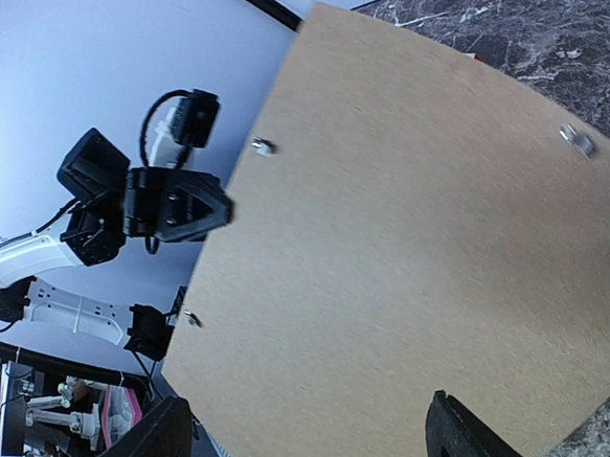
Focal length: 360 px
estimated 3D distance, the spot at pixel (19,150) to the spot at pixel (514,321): 85.0 centimeters
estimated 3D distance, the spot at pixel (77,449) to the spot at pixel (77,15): 342.2 centimeters
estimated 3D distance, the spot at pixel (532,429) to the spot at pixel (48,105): 87.5 centimeters
